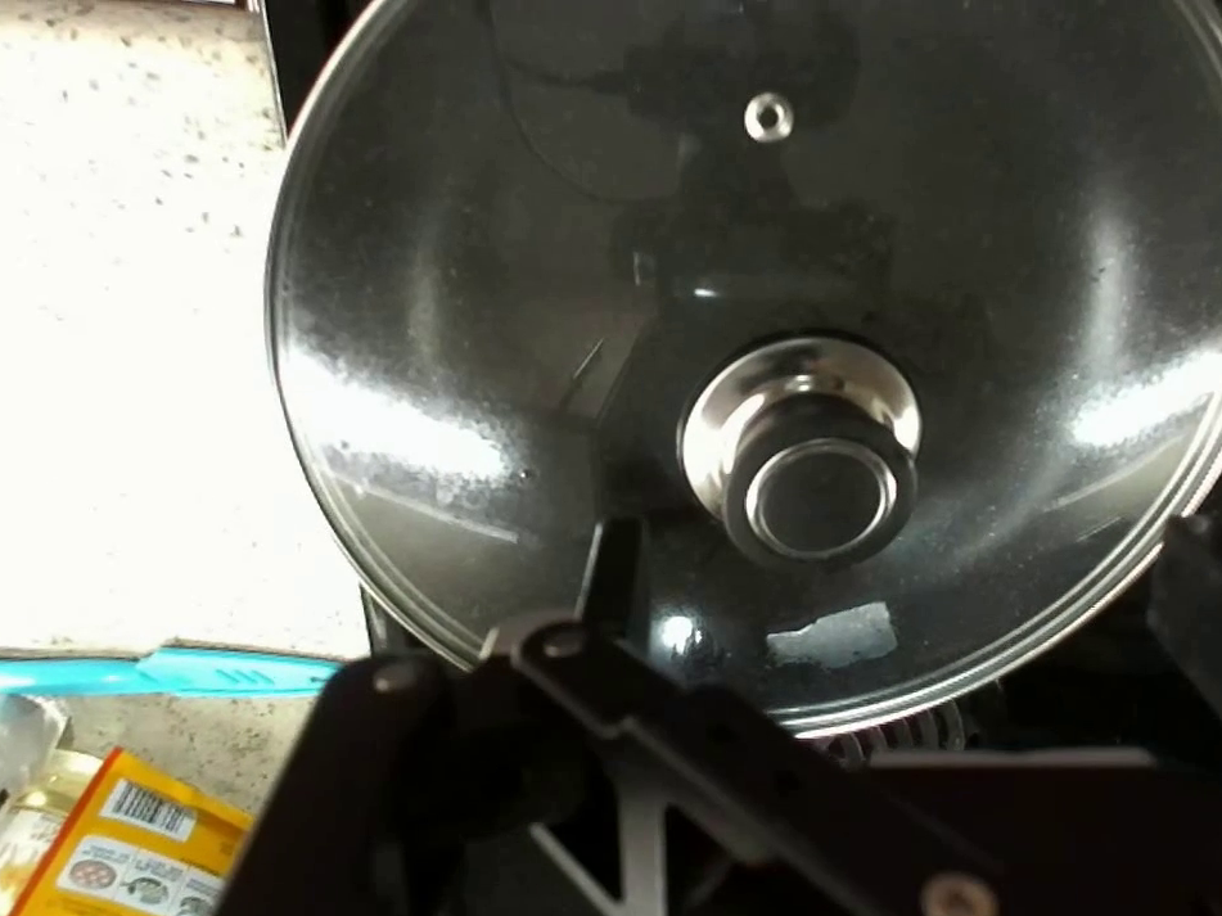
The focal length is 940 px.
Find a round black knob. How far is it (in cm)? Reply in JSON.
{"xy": [820, 483], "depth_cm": 21.2}
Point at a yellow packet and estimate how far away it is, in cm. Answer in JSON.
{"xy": [135, 865], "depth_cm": 45.2}
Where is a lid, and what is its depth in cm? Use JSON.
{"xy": [722, 329], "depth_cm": 23.1}
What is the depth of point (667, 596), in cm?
27.5
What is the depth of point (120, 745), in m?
0.48
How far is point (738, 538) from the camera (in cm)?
22.1
